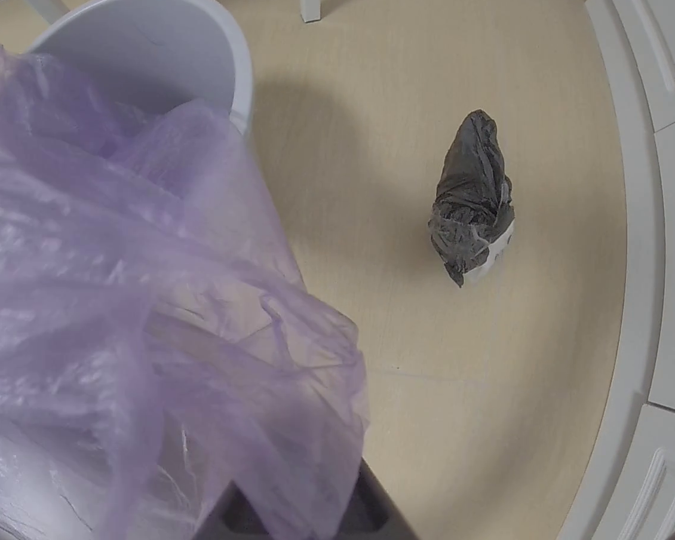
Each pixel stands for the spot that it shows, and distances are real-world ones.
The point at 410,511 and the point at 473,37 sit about 73.4 centimetres from each other.
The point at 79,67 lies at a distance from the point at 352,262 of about 35.9 centimetres.
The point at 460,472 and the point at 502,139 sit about 47.9 centimetres from each other.
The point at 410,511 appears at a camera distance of 37.8 centimetres.
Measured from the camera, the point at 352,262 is 38.8 centimetres away.
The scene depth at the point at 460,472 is 38.6 centimetres.
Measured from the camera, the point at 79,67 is 18.0 centimetres away.
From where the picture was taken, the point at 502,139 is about 41.2 centimetres away.
